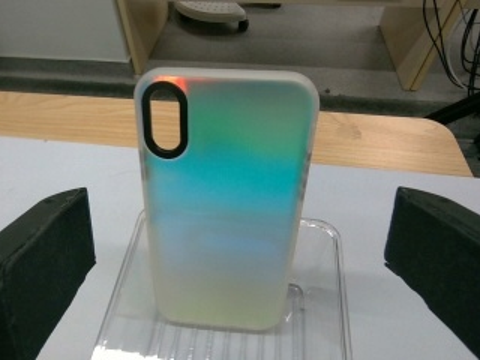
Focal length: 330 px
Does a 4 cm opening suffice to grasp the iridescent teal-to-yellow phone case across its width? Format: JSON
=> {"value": false}
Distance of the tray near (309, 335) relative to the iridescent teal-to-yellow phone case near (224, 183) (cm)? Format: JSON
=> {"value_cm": 11.5}
